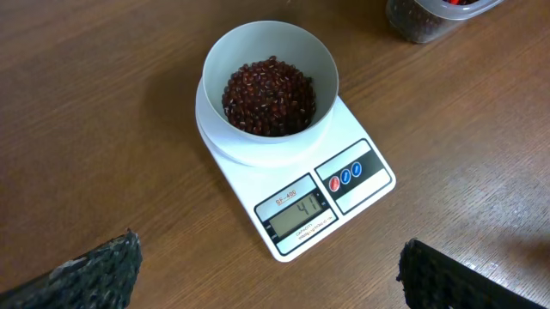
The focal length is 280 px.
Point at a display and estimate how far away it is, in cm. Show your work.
Pixel: (296, 209)
Opposite edges: (274, 229), (317, 200)
Span in pixels = sqrt((317 - 274)^2 + (229 - 200)^2) = 52 px
True span ≈ 5.2 cm
Distance from the camera = focal length * true span / span in pixels = 280 * 5.2 / 52 = 28.0 cm
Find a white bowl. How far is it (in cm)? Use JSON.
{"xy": [257, 43], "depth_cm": 27.9}
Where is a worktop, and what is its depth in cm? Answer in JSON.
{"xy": [102, 129], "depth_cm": 31.1}
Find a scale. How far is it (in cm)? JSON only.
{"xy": [249, 185], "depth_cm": 27.7}
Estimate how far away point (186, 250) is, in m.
0.28
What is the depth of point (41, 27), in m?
0.35
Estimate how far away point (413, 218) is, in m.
0.30
